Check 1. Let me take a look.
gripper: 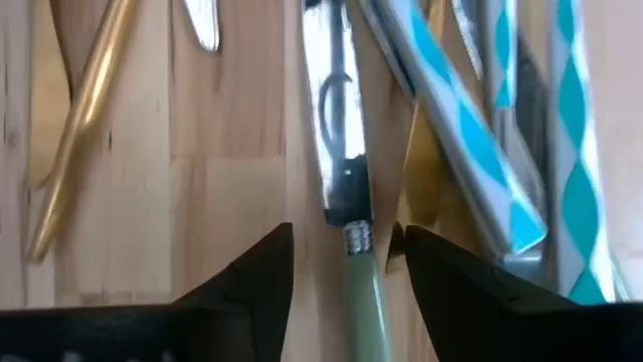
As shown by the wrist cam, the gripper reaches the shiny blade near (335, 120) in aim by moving up.
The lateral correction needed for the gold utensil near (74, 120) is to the left.
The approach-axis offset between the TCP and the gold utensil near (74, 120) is 1 inch.
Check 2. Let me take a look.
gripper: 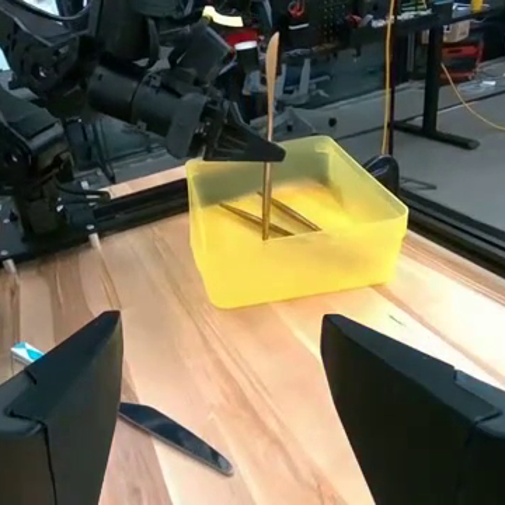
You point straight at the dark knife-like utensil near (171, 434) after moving 1 inch left and 7 inches down.
